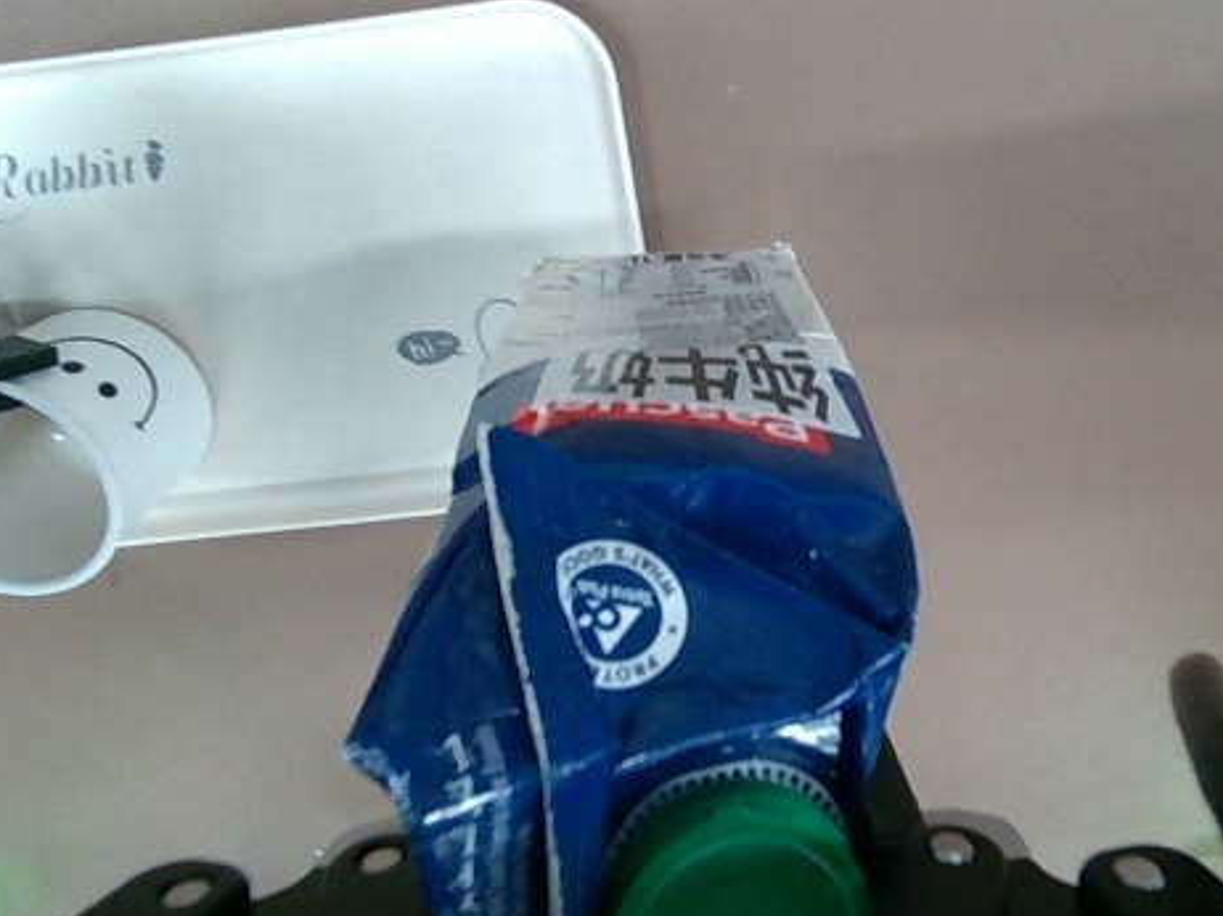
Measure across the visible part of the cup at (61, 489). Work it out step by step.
Real span: about 11.8 cm
Opposite edges: (9, 594), (144, 324)
Apparent span = sqrt((144 - 9)^2 + (594 - 324)^2) = 302 px
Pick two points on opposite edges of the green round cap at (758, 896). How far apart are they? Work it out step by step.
Real span: about 2.7 cm
Opposite edges: (610, 896), (866, 896)
Apparent span = 866 - 610 = 256 px
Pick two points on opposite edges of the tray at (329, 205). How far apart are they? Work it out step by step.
Real span: about 22.4 cm
Opposite edges: (245, 36), (307, 524)
Apparent span = sqrt((307 - 245)^2 + (524 - 36)^2) = 492 px
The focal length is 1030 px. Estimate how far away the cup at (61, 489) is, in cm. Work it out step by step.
Depth = focal length * real span / apparent span = 1030 * 11.8 / 302 = 40.2 cm
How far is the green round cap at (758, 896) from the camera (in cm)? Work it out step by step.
Depth = focal length * real span / apparent span = 1030 * 2.7 / 256 = 10.9 cm
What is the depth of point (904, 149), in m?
0.421
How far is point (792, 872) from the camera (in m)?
0.107
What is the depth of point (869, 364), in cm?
46.4
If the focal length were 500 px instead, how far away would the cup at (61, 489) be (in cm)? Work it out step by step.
Depth = focal length * real span / apparent span = 500 * 11.8 / 302 = 19.5 cm
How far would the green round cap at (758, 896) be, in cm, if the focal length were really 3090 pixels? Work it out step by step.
Depth = focal length * real span / apparent span = 3090 * 2.7 / 256 = 32.6 cm
